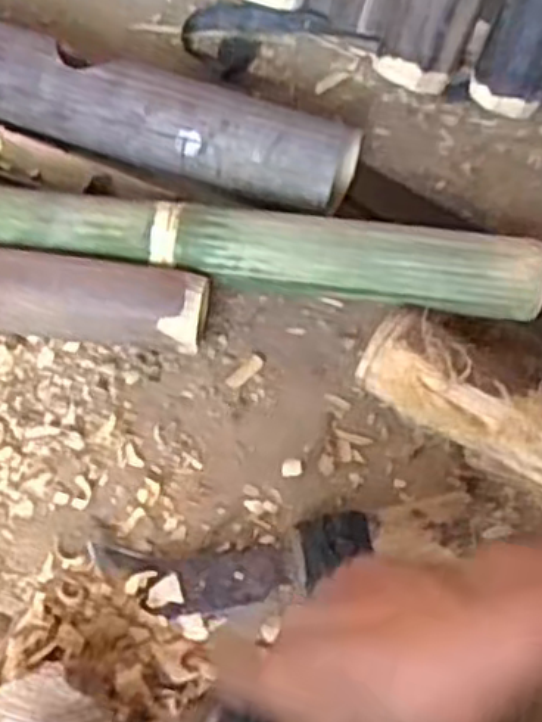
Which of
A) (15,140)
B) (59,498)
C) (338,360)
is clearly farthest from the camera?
(15,140)

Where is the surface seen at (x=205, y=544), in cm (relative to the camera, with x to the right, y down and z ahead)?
(-4.3, 11.9, 60.4)

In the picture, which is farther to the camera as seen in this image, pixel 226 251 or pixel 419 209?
pixel 419 209

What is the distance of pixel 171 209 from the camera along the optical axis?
68.1 centimetres

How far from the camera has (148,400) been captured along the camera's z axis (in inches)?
26.35

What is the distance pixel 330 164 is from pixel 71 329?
227mm

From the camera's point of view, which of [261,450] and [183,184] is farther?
[183,184]

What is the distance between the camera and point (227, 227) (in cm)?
67.4

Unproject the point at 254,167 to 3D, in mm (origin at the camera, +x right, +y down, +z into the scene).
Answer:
(-15, -146, 729)

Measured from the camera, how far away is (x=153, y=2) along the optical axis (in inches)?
36.32

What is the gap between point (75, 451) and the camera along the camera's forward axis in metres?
0.64

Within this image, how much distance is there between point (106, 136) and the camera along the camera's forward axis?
2.483ft

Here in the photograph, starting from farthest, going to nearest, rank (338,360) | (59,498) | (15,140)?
(15,140), (338,360), (59,498)

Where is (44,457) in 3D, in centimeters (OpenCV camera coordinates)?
(-15.5, 6.6, 63.3)

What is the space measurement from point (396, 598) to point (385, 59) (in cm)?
57.4

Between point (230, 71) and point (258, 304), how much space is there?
27.0 cm

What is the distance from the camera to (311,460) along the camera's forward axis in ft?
2.12

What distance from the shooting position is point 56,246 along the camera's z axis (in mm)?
673

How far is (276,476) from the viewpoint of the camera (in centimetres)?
64.6

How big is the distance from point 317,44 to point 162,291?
0.36 meters

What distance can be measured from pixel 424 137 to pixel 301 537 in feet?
1.34

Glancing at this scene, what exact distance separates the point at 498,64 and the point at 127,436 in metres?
0.44
